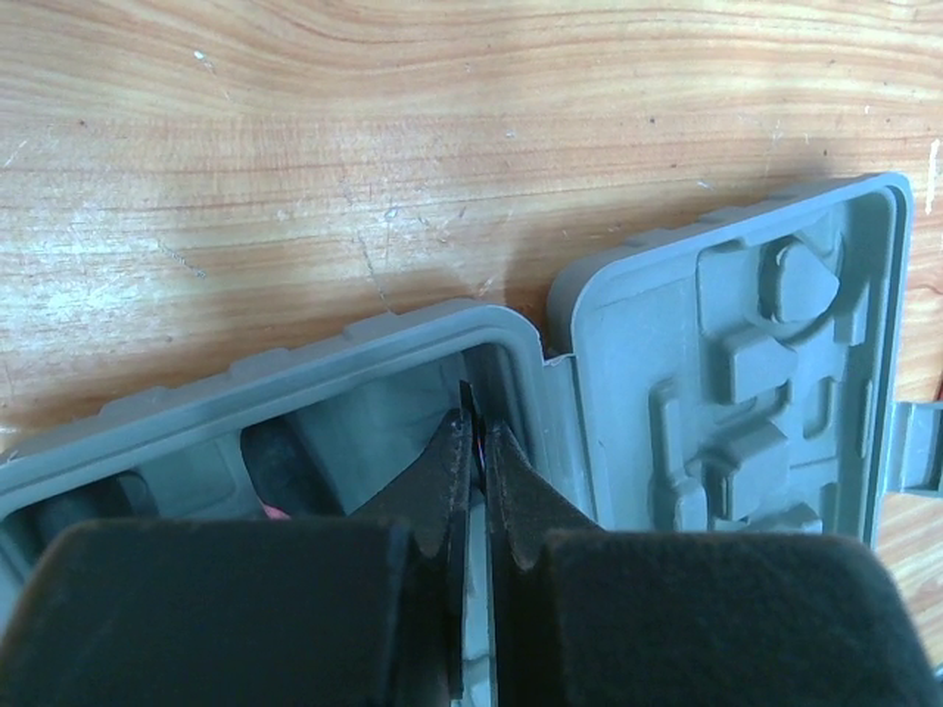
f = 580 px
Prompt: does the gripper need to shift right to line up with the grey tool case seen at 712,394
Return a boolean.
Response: true

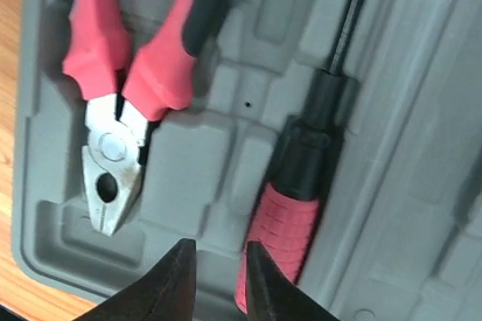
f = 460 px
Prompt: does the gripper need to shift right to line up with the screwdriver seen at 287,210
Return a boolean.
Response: true

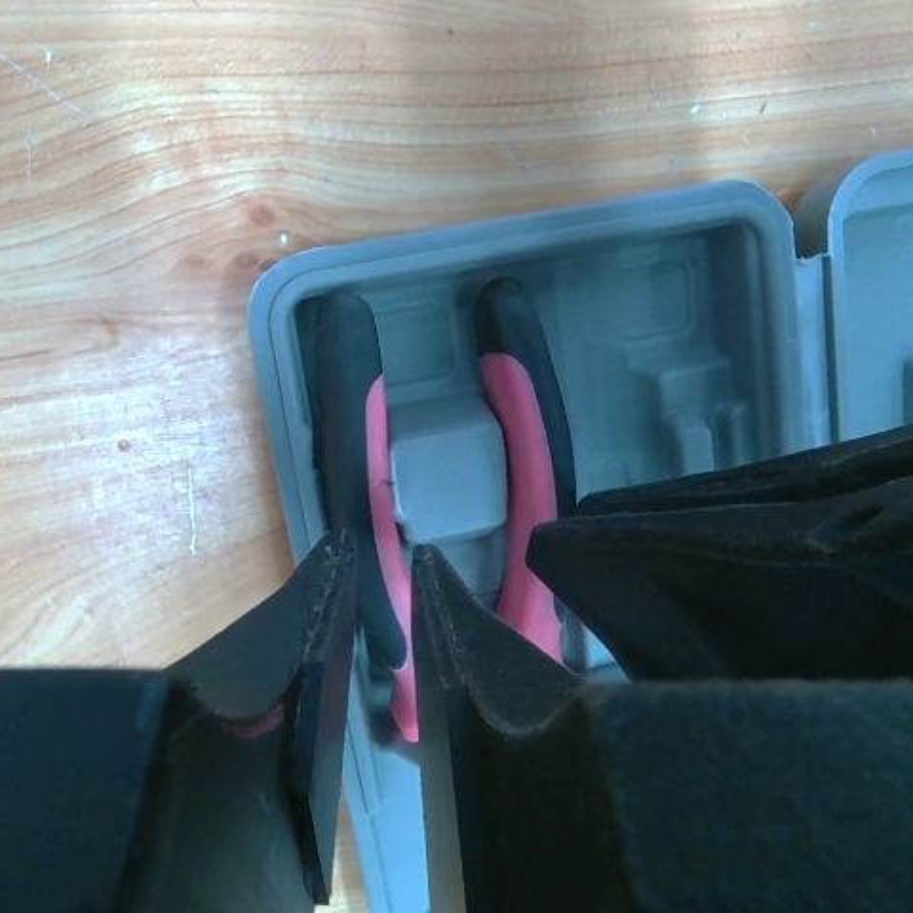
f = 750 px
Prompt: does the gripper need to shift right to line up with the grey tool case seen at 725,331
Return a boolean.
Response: true

